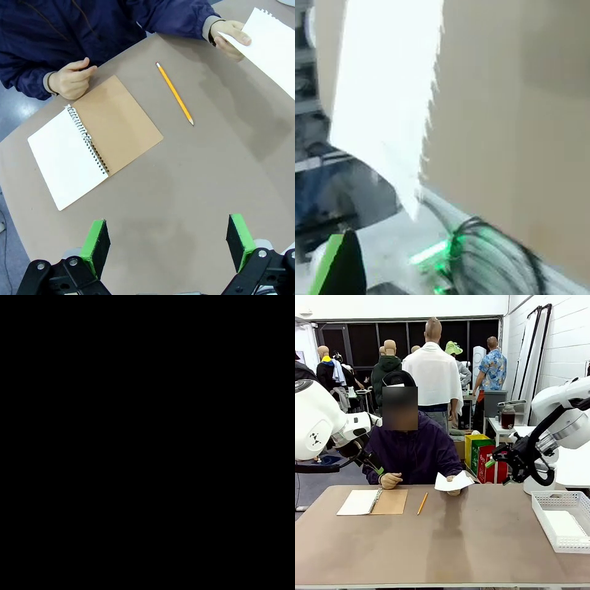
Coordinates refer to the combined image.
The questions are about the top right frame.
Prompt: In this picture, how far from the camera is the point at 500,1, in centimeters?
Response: 44.7

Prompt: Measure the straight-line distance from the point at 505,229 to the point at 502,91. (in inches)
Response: 6.4

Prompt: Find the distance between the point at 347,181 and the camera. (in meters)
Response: 3.239

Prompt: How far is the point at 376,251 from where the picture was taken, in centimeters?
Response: 85.5

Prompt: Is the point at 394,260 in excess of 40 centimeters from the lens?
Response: yes

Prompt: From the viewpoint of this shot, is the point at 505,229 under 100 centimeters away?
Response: yes

